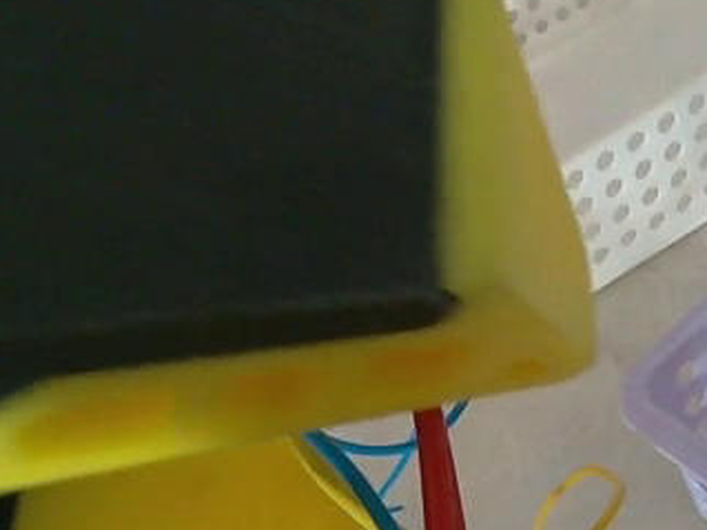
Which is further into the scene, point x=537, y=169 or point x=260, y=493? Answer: Point x=260, y=493.
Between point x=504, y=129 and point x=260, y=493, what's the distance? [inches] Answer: 4.0 inches.
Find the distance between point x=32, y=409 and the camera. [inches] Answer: 1.8 inches.
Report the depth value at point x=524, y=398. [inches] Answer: 14.8 inches.
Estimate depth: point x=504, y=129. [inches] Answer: 2.5 inches.
